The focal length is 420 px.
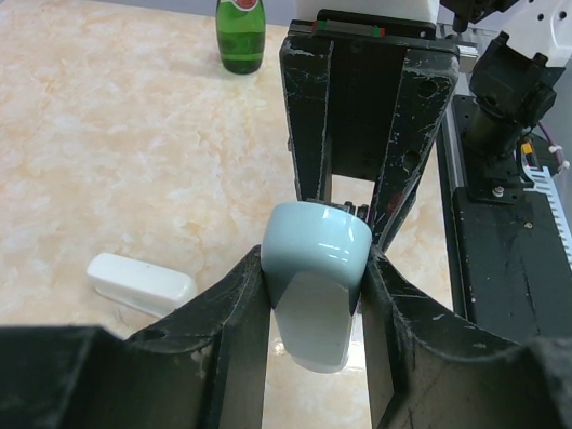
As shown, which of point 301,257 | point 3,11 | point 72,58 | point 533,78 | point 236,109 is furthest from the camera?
point 3,11

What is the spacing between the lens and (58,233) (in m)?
0.45

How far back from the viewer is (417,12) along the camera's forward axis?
16.2cm

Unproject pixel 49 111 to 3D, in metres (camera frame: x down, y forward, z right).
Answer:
(-0.133, 0.557, -0.305)

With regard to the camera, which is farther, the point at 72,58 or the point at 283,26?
the point at 283,26

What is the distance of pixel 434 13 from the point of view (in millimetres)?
164

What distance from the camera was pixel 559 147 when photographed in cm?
54.3

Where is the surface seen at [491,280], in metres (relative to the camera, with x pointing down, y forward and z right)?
(0.069, 0.427, 0.214)

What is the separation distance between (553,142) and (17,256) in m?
0.66

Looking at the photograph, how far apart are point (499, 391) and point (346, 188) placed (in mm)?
465

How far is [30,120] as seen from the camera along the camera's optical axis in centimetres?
54.6

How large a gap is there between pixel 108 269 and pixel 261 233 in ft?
0.50

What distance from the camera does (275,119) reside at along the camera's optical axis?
22.30 inches

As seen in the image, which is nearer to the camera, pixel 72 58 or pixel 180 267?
pixel 180 267

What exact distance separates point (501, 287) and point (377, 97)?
32.4 cm

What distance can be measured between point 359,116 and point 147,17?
0.64 m

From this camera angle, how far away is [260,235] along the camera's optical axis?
45.6 centimetres

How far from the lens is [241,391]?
9.3 cm

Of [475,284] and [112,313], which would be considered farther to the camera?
[475,284]

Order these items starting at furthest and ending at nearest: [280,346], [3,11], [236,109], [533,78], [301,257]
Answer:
[3,11] → [236,109] → [533,78] → [280,346] → [301,257]

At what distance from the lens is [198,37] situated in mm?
677

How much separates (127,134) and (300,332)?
1.512 feet

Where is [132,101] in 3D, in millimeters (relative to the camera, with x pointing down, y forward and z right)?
(-153, 576, -206)
